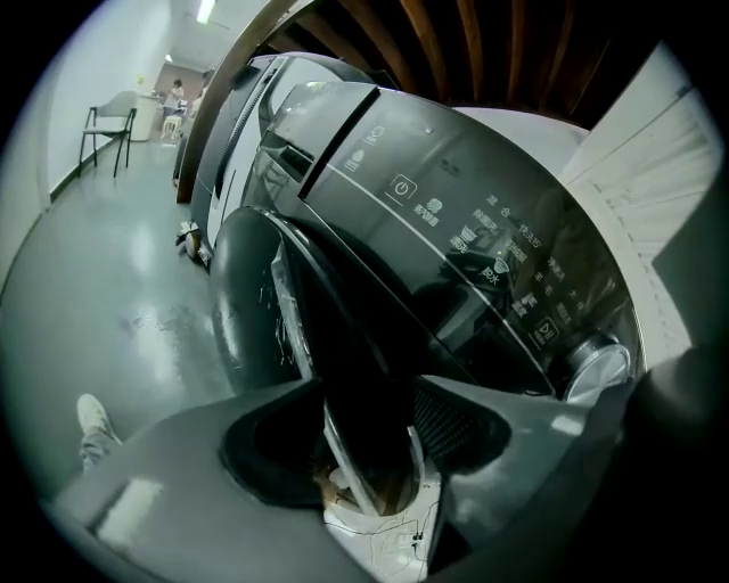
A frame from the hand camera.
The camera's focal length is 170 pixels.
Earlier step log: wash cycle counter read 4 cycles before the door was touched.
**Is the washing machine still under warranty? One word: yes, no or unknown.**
Unknown

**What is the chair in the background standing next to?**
a white wall

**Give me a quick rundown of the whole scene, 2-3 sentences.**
A wide fisheye view shows a dark front-loading washing machine up close, with its round door open and a touch panel and silver dial on the front. To the left, a shiny grey-green floor runs down a corridor with a chair by the wall and people in the far background. Parts of the gripper fill the bottom of the frame, and a light-coloured shoe shows at lower left.

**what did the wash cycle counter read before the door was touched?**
4 cycles

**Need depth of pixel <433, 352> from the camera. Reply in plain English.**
11.7 cm or so.

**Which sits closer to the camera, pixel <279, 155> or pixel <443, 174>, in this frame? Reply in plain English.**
It looks like pixel <443, 174> is nearer.

